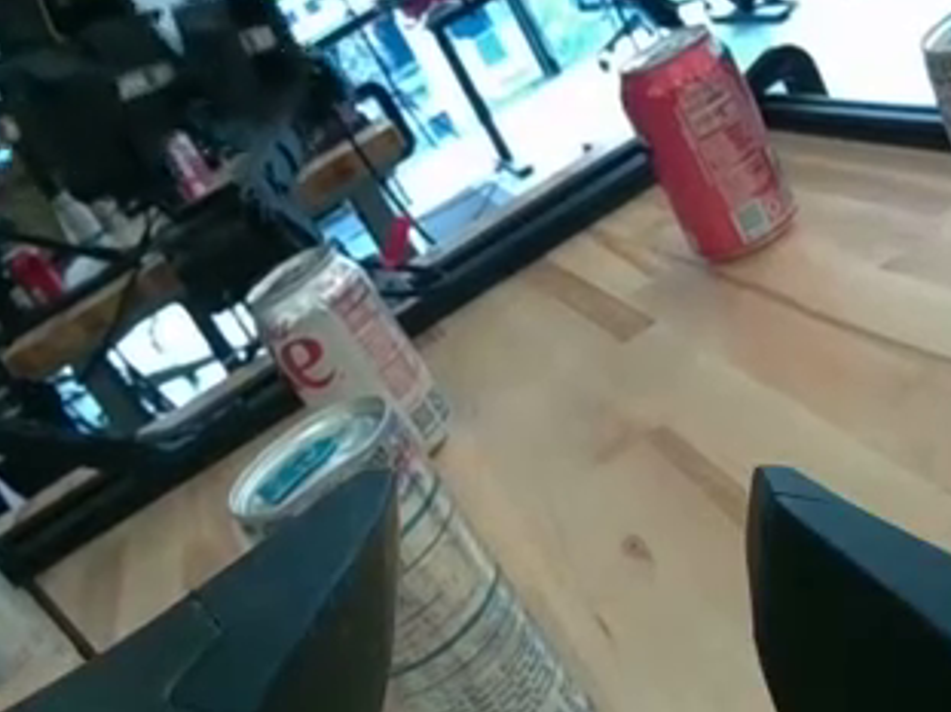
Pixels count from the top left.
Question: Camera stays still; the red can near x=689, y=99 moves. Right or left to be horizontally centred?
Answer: left

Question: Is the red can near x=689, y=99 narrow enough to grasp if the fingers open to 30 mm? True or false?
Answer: false

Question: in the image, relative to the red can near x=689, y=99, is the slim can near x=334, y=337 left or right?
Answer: left

